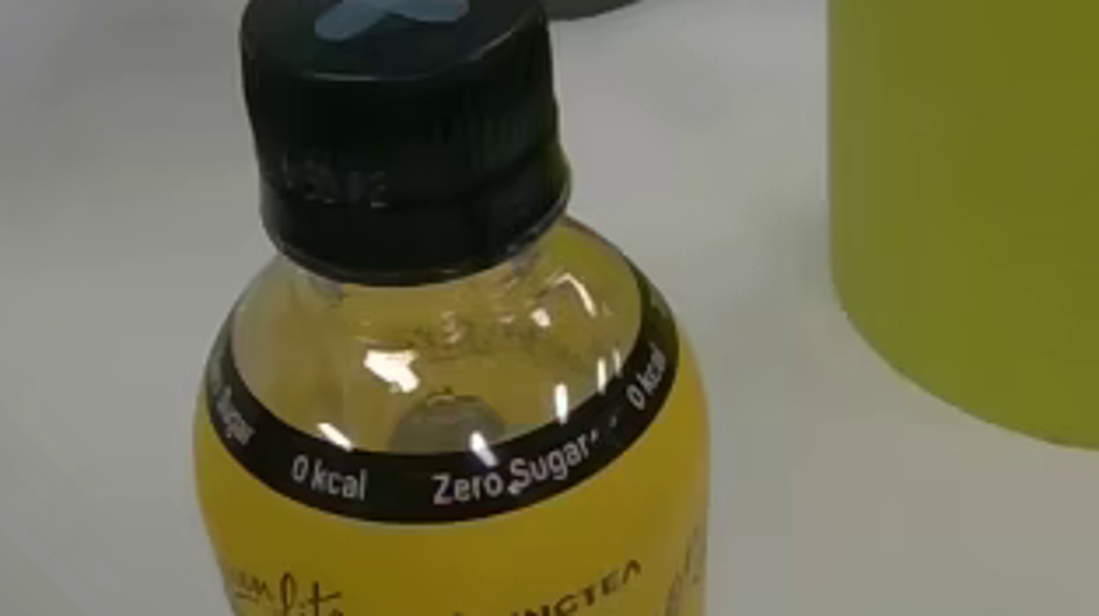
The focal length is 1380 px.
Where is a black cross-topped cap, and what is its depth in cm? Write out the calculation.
Position in the image: (372, 110)
Endpoints: (254, 132), (552, 90)
Apparent size = sqrt((552 - 254)^2 + (132 - 90)^2) = 301 px
Physical size: about 2.9 cm
Depth = focal length * physical size / apparent size = 1380 * 2.9 / 301 = 13.3 cm
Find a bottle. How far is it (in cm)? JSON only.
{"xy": [456, 498], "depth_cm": 14.2}
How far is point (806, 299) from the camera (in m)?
0.419
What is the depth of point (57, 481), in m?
0.385
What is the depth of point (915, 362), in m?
0.384
